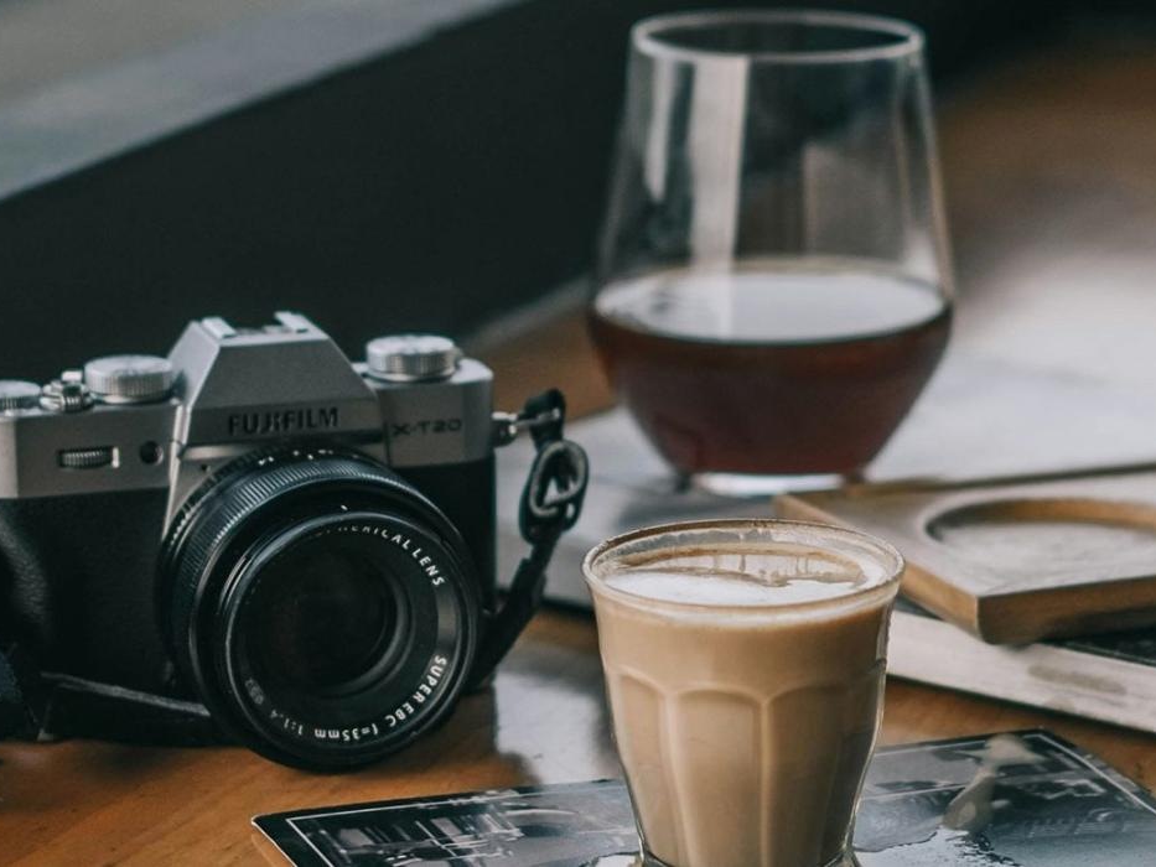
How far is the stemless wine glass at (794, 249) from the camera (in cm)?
96.7
